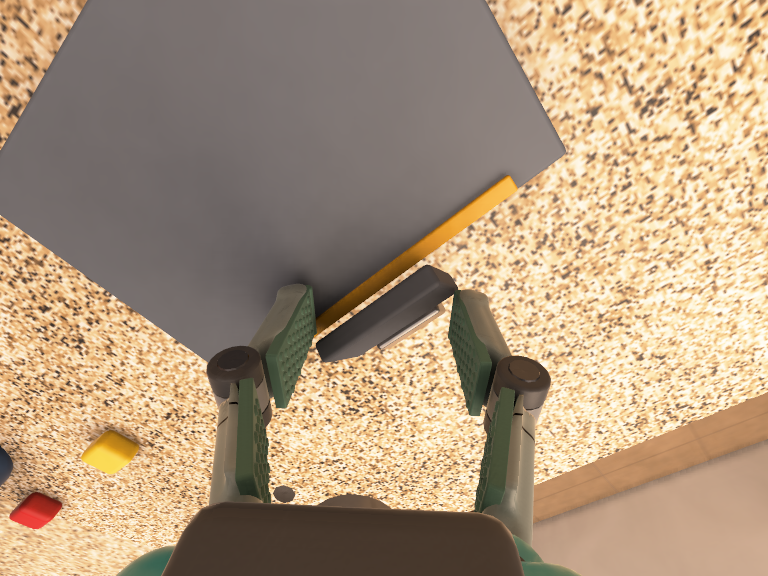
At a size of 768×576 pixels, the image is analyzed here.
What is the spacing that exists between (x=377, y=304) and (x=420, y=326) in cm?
3.5

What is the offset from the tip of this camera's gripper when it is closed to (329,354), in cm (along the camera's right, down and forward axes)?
(-2.1, 1.1, 0.3)

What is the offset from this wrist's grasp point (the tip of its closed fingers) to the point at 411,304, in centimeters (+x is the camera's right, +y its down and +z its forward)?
(1.1, -1.0, -1.0)

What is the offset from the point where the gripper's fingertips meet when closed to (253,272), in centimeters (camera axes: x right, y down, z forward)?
(-5.4, -2.2, 0.7)

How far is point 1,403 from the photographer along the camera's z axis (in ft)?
0.857

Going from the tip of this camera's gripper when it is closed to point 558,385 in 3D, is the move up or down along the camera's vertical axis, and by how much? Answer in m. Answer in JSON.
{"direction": "down", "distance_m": 0.054}

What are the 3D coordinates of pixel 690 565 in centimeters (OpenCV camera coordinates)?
(130.9, 118.5, 144.4)

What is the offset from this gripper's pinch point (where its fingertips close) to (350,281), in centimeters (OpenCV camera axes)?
(-1.3, -1.9, 0.8)

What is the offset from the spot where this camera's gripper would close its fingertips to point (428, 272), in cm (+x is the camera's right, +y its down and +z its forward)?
(1.7, -2.1, -1.3)

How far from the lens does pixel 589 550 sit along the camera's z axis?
1694 mm

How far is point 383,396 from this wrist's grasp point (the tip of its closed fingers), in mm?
132

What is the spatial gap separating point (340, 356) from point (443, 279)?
0.054 m

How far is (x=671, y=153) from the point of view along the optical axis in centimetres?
16.6

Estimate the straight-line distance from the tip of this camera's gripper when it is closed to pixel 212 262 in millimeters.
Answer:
75

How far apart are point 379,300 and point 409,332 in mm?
33

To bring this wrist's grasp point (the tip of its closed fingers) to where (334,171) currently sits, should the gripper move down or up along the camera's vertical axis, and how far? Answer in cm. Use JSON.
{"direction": "up", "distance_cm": 5.8}

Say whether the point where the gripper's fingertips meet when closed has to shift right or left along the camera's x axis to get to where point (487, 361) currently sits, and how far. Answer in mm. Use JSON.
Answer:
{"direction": "right", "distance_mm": 32}

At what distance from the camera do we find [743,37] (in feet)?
0.470

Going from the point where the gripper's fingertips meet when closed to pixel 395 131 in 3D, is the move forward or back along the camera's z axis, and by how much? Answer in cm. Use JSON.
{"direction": "back", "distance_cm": 2.1}

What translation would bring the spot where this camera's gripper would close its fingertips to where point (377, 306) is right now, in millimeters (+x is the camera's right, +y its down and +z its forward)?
(-2, -9, -5)
